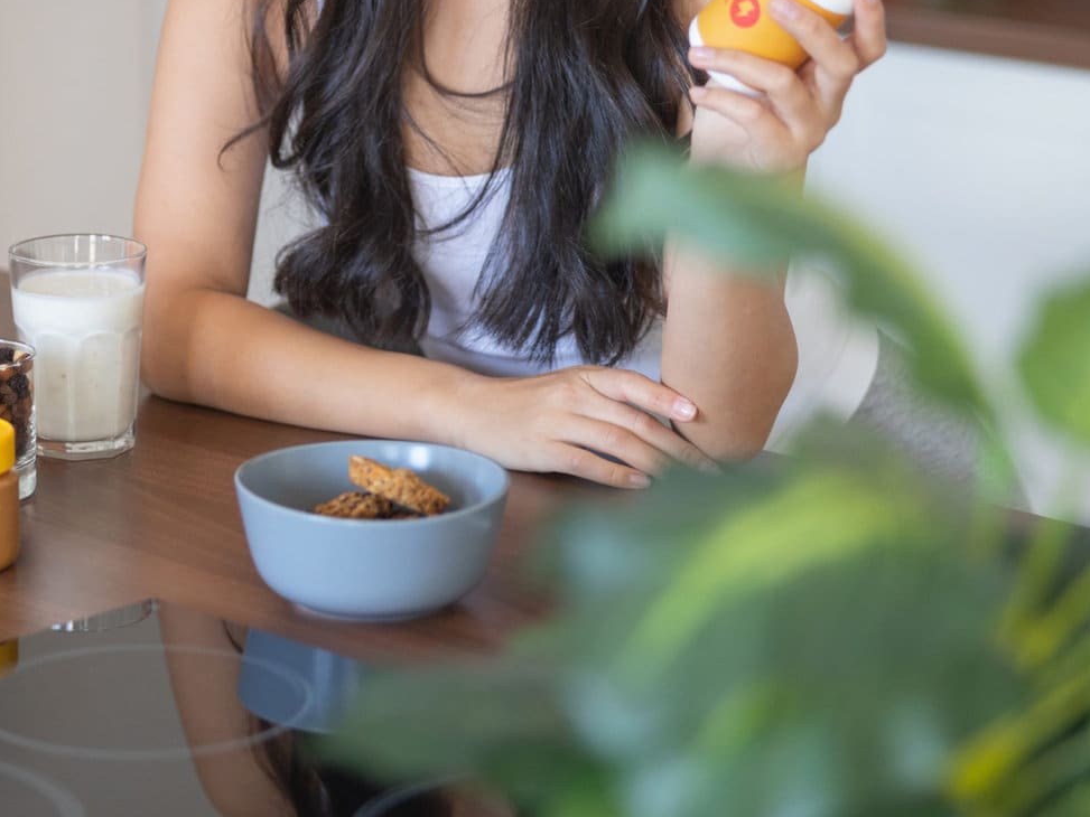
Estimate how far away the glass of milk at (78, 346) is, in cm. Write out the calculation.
Endpoints: (78, 234), (78, 459)
Actual size ≈ 12.7 cm
Size in pixels = 459 − 234 = 225 px
Focal length ≈ 2500 px
Depth = focal length × actual size / size in pixels = 2500 × 12.7 / 225 = 141.1 cm
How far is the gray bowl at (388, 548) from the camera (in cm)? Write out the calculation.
Endpoints: (236, 502), (506, 502)
Actual size ≈ 12.4 cm
Size in pixels = 506 − 236 = 270 px
Depth = focal length × actual size / size in pixels = 2500 × 12.4 / 270 = 114.8 cm
